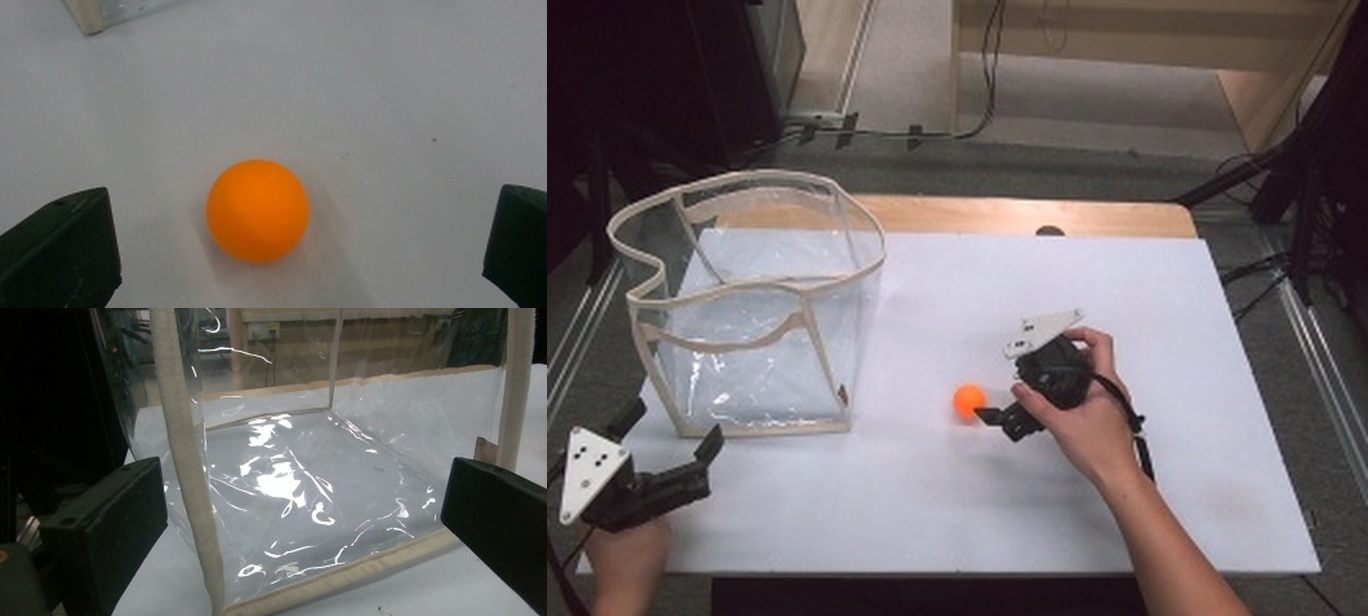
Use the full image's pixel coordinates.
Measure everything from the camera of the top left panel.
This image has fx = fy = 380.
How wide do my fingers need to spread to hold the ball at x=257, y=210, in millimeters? 39
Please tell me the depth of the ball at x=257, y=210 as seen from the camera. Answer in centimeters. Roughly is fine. 13
